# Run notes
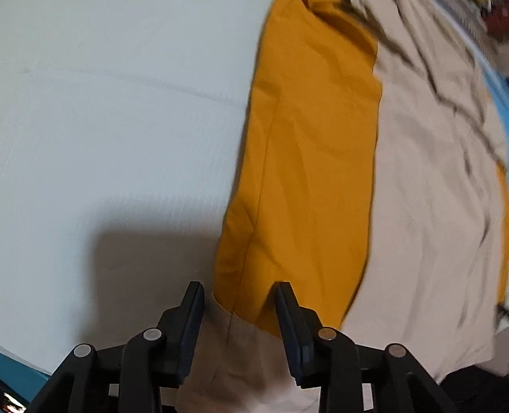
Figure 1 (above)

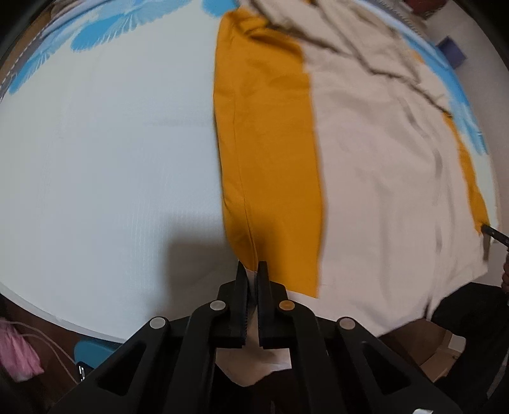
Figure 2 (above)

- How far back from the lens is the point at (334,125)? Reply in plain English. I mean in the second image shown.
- It's about 17.3 cm away.
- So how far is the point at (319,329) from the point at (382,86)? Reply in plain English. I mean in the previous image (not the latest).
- The distance is about 21.7 cm.
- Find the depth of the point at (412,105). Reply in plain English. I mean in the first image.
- I'd say 19.9 cm.
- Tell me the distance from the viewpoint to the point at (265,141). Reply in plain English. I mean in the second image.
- Close to 15.7 cm.
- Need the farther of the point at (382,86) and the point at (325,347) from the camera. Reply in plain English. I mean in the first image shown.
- Farther: the point at (382,86)
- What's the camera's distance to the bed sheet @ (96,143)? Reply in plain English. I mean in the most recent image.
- 13.8 cm, roughly.
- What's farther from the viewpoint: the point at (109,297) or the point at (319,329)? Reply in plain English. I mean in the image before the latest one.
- The point at (109,297) is deeper.
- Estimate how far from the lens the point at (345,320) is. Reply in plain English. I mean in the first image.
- 14.8 cm from the camera.
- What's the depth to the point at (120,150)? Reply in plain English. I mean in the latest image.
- It's 14.3 cm away.
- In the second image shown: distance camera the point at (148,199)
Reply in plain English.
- About 14.7 cm.
